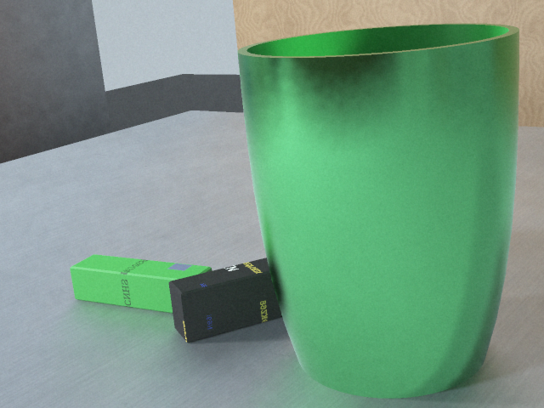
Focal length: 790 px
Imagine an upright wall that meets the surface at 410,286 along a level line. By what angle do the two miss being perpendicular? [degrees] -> 83 deg
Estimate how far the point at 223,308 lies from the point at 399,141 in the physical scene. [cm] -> 12.8 cm
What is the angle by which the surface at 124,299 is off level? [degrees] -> 90 deg
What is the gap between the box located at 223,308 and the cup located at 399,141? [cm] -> 1.1 cm
